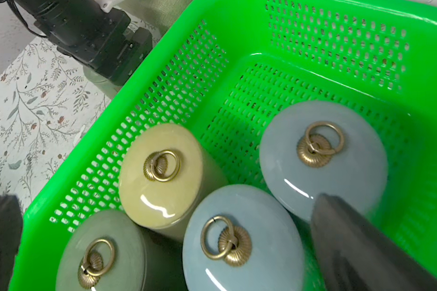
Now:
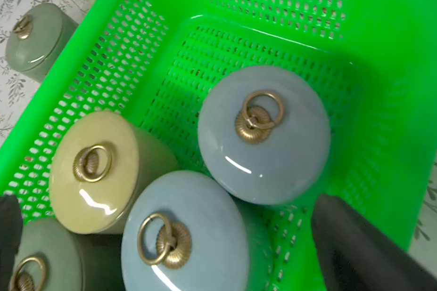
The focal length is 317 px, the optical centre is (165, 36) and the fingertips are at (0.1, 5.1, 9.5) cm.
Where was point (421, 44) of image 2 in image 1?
out of view
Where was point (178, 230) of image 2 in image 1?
[239, 234]
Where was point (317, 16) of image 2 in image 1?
[376, 66]
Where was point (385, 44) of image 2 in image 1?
out of view
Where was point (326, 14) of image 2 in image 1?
[386, 65]
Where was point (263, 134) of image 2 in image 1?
[323, 159]
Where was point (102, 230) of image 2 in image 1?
[160, 228]
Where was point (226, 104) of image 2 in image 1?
[288, 130]
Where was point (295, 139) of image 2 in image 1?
[353, 171]
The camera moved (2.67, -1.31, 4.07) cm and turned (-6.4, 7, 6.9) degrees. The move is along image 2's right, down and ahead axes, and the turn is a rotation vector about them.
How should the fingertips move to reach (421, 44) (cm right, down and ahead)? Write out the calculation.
In image 1: out of view, so can't triangulate
Depth: about 18.3 cm
Right of the camera = (x - centre x) * depth / focal length = (421 - 165) * 18.3 / 317 = 14.8 cm
Down from the camera = (y - centre y) * depth / focal length = (44 - 36) * 18.3 / 317 = 0.5 cm
From the fingertips = (right, down, depth) - fingertips = (14.8, 0.5, 18.3) - (0.1, 5.1, 9.5) = (14.7, -4.6, 8.8) cm
Is that point where the fingertips would close? no
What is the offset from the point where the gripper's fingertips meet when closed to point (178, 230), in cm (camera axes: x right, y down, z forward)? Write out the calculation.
In image 1: (239, 234)
Lens distortion: small
With the camera's turn undone = (239, 234) rotated by (6.4, -7, -6.9) degrees = (215, 177)
Parallax in y = 177 - 230 = -53 px
Pixels from centre = 177 - 36 = 141 px
Depth = (focal length * move down - pixels from centre * move ahead) / parallax = (317 * (-1.31) - 141 * 4.07) / (-53) = (-415.27 - 573.87) / (-53) = -989.14 / (-53) = 18.7 cm
Right of the camera: about 0.8 cm
Down from the camera: about 10.8 cm
From the fingertips = (right, down, depth) - fingertips = (0.8, 10.8, 18.7) - (0.1, 5.1, 9.5) = (0.7, 5.7, 9.2) cm
Is that point where the fingertips would close? no
